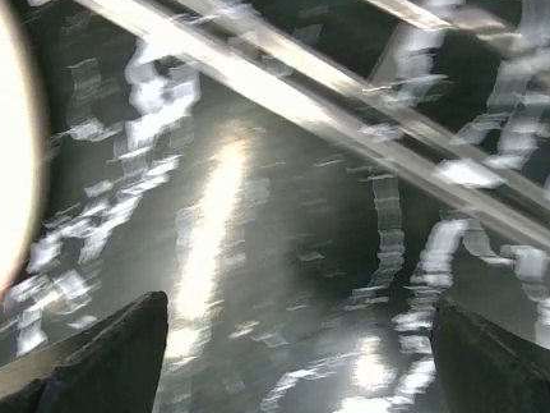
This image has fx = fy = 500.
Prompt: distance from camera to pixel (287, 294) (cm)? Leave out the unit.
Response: 20.5

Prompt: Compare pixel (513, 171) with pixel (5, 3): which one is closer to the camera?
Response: pixel (513, 171)

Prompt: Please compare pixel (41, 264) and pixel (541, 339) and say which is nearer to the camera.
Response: pixel (541, 339)

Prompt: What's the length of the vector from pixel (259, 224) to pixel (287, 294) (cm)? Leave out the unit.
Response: 3.1

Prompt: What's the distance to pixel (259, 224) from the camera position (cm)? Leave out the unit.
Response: 20.6

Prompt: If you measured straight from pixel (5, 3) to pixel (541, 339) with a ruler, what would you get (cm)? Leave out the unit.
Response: 26.3

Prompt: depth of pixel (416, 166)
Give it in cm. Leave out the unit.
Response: 18.8

